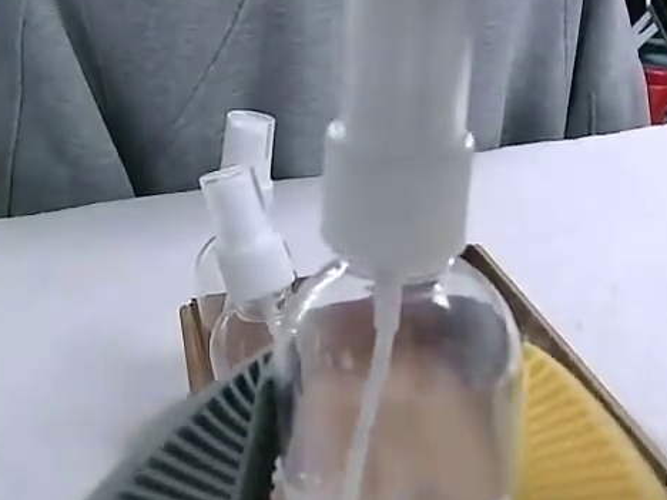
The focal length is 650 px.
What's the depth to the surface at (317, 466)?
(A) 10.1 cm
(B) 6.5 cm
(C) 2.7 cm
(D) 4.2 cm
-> A
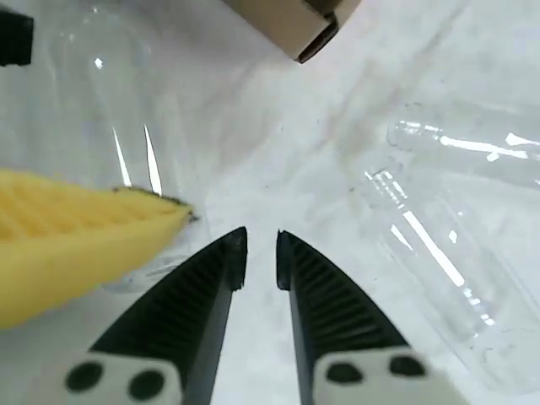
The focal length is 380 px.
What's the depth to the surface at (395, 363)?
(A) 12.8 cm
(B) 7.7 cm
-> B
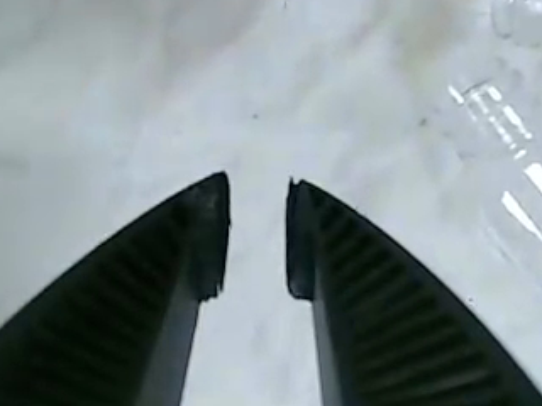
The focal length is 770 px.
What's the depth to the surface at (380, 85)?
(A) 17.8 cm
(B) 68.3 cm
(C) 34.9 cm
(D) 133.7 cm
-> A
